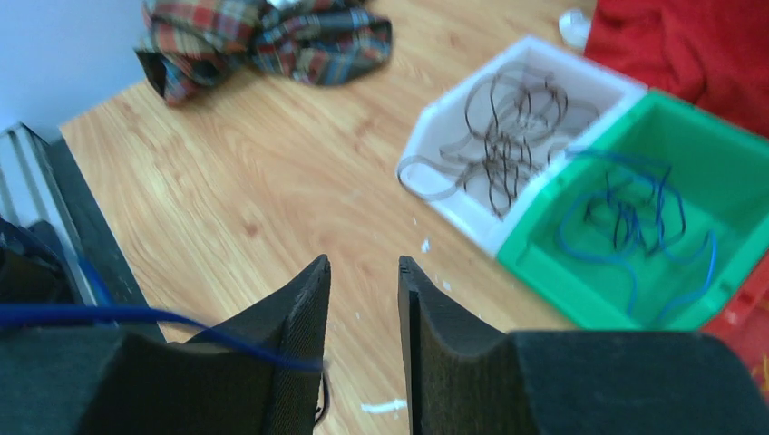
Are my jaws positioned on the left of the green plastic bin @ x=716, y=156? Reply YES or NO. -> YES
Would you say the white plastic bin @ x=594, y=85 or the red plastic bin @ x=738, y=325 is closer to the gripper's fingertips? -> The red plastic bin
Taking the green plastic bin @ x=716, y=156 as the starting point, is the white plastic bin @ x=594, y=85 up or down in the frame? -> Up
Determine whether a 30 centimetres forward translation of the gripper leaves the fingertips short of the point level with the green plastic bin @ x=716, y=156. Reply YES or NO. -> NO
